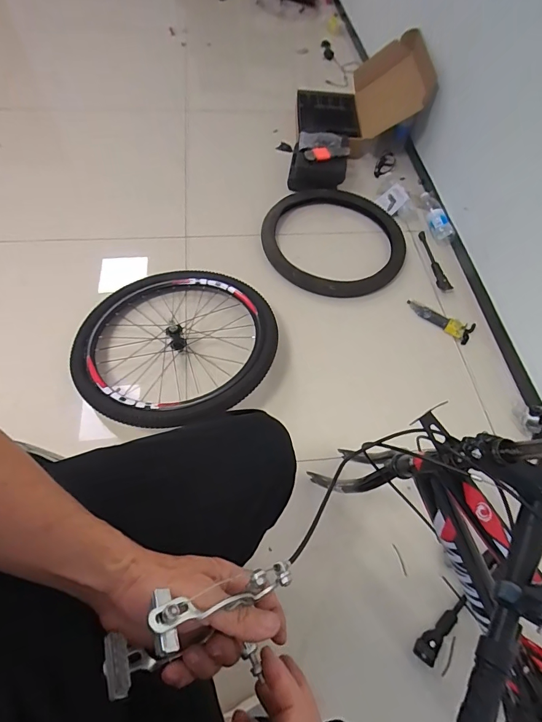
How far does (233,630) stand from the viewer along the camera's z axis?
29.3 centimetres

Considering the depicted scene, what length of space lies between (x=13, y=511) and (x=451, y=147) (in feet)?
5.003

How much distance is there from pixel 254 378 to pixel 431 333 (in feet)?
1.869

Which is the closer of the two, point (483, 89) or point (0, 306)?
point (483, 89)

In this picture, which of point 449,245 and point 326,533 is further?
point 449,245

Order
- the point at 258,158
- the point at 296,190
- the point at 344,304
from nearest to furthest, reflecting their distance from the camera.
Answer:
1. the point at 344,304
2. the point at 296,190
3. the point at 258,158

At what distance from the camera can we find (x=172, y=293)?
120.7 cm

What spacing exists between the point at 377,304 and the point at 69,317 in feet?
4.118

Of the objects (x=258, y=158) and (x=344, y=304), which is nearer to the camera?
(x=344, y=304)

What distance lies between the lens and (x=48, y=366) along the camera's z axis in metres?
1.737

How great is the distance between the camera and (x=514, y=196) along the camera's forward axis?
1078 mm

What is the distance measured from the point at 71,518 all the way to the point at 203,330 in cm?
81.3

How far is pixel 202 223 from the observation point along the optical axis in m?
1.973

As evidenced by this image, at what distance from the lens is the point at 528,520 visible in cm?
40.9

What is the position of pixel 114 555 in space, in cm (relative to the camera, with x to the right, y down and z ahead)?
(-12.0, 15.0, 30.4)

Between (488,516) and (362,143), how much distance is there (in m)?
1.392

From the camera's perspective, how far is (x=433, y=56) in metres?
1.263

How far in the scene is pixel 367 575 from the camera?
2.833 ft

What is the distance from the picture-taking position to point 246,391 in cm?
93.5

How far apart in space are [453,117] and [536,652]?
1.428m

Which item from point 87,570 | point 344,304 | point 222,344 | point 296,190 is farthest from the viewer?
point 296,190

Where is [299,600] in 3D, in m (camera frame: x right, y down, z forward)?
(0.063, 0.525, 0.865)

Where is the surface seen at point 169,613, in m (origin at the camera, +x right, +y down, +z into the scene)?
(-0.068, 0.168, 0.263)
